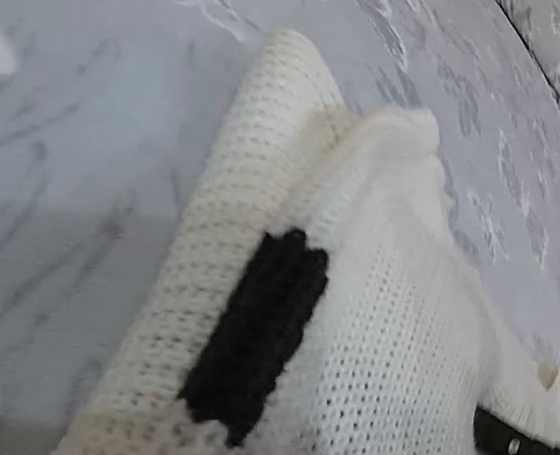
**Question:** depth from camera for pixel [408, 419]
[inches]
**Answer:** 5.9 in, roughly.

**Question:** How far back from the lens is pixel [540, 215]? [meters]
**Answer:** About 0.535 m.

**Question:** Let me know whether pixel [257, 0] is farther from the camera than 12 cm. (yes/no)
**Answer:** Yes.

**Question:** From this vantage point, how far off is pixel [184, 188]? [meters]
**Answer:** Somewhere near 0.157 m.

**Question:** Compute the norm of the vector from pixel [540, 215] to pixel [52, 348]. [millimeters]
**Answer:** Straight line: 565 mm.

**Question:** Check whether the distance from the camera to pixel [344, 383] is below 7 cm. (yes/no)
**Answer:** No.

